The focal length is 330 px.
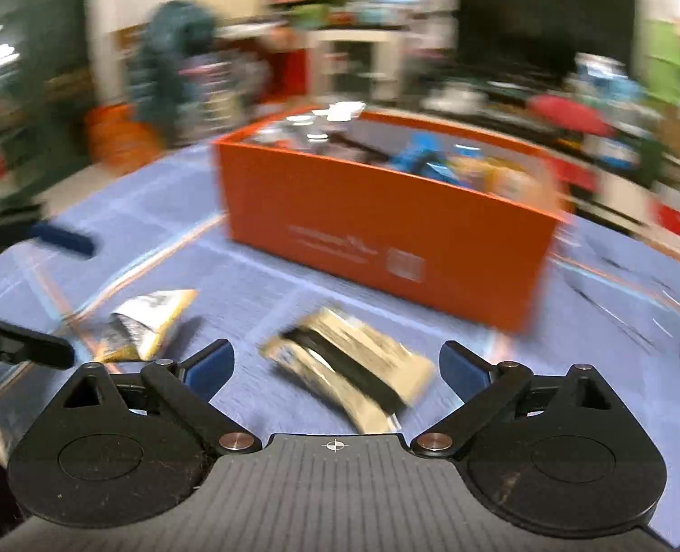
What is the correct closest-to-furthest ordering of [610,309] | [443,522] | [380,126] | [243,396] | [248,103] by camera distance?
1. [443,522]
2. [243,396]
3. [610,309]
4. [380,126]
5. [248,103]

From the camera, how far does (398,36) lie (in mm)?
1351

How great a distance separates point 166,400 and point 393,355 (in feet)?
0.499

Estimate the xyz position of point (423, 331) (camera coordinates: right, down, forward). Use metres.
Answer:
(0.061, 0.041, 0.241)

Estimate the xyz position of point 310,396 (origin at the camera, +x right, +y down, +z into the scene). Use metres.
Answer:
(-0.018, 0.075, 0.200)

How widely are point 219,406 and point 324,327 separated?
0.277 ft

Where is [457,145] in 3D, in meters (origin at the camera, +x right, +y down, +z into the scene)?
(0.126, -0.139, 0.326)

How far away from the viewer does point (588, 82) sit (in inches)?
39.12

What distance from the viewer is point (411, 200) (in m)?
0.211

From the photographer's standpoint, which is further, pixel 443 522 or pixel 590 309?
pixel 590 309

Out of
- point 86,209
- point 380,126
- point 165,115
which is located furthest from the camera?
point 165,115

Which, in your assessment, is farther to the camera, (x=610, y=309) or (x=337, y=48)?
(x=337, y=48)

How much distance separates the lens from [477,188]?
9.73 inches

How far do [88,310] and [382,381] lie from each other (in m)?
0.262

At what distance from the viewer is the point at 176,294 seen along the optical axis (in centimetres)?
22.5

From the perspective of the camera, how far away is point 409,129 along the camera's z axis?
0.343 meters

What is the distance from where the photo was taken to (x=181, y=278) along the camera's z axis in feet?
0.930

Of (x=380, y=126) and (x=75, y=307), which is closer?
(x=75, y=307)

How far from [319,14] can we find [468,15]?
0.903 metres

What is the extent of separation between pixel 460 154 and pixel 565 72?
150.4cm

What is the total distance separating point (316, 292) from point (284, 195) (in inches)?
3.21

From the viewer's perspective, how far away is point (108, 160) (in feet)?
5.119

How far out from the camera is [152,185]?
1.486 feet
